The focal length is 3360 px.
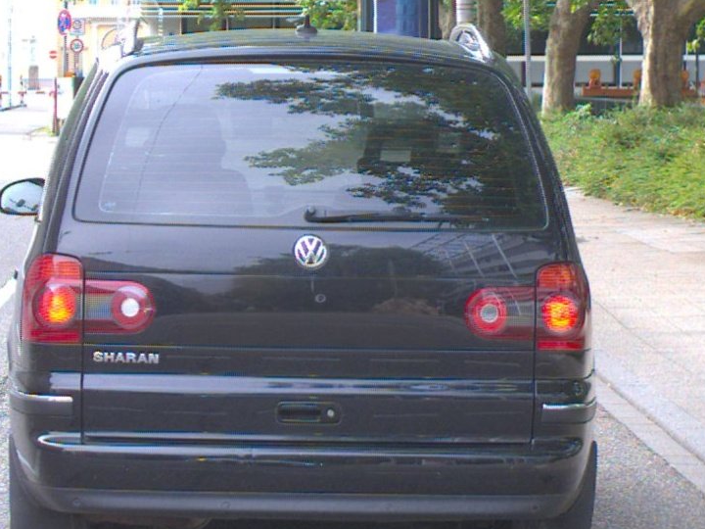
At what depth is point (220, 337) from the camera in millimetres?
9105

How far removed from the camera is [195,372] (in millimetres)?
9126

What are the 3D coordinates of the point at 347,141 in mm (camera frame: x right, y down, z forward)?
(-15, -333, 9130)

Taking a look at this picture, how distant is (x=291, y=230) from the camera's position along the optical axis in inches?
359

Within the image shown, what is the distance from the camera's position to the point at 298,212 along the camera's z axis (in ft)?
30.2

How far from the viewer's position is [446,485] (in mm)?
9055

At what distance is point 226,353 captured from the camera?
9151mm

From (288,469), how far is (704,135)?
27184 millimetres

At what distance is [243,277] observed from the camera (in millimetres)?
9092

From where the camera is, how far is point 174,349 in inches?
359

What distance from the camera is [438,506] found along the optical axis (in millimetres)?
9097

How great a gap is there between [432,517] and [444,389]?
0.34m

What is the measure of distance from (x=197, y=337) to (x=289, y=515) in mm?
541

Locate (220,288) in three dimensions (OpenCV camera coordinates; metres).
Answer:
(-0.36, 0.07, 9.08)

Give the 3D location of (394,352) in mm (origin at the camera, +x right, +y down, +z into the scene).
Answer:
(113, 236, 9117)

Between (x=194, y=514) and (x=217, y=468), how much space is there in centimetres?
14

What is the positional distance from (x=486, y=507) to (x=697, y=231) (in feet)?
67.6

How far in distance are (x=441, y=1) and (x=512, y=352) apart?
168ft
